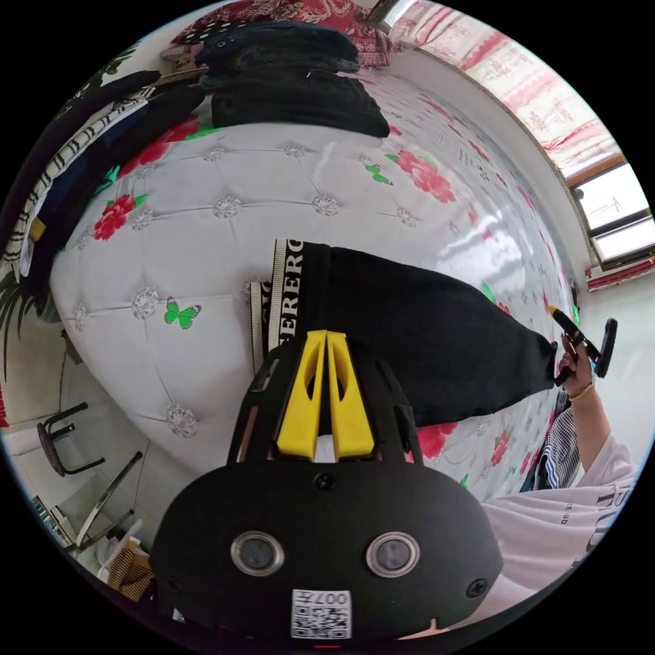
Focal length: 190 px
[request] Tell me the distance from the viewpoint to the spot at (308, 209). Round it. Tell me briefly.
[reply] Looking through the camera, the spot at (308, 209) is about 23 centimetres away.
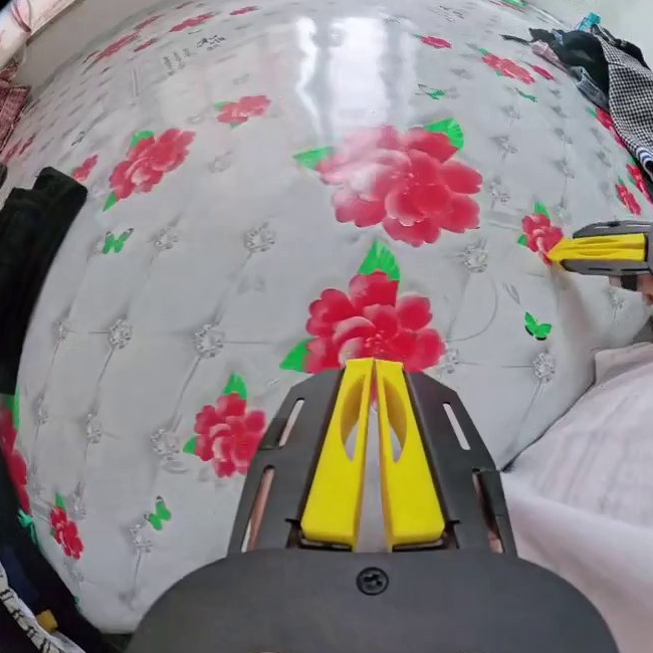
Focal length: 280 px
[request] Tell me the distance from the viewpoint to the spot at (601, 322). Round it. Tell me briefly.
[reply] Looking through the camera, the spot at (601, 322) is about 29 centimetres away.
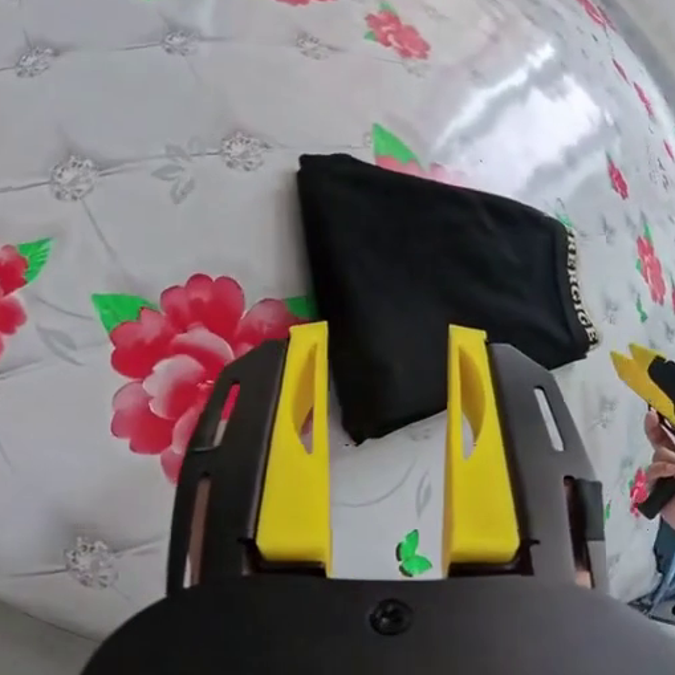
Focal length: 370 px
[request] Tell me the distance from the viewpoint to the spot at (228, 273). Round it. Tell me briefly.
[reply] Looking through the camera, the spot at (228, 273) is about 27 centimetres away.
